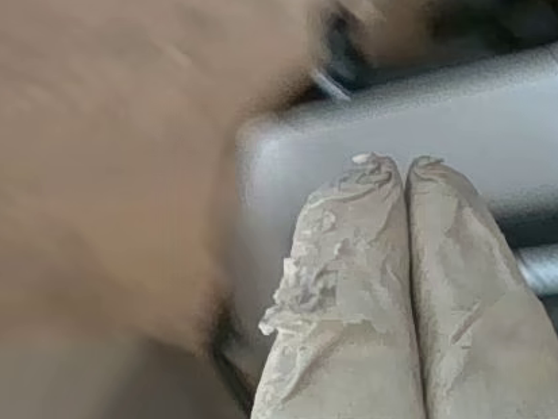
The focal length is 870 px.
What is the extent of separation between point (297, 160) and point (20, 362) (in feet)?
2.81

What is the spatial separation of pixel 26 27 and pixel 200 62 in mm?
206

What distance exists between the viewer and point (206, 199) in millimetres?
974

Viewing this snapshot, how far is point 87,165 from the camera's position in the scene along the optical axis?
3.347 feet

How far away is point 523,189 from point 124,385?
2.514 feet

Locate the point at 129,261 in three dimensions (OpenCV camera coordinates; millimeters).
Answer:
(-184, 66, 1089)

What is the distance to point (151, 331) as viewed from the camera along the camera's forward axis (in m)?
1.15

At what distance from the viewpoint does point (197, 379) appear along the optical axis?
1.17 metres

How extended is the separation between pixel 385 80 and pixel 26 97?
567 mm

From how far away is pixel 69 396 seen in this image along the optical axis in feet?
3.85

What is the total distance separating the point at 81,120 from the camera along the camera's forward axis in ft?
3.23

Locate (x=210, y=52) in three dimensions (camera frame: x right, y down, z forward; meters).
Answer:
(-0.066, -0.152, 0.858)

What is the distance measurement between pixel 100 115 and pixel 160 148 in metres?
0.07

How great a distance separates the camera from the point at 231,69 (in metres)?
0.86

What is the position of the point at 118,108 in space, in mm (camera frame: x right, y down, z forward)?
(-171, -107, 949)

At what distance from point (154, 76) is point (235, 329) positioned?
0.30 meters

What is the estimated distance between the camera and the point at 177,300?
109.6 cm

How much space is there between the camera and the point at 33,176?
107.1 cm
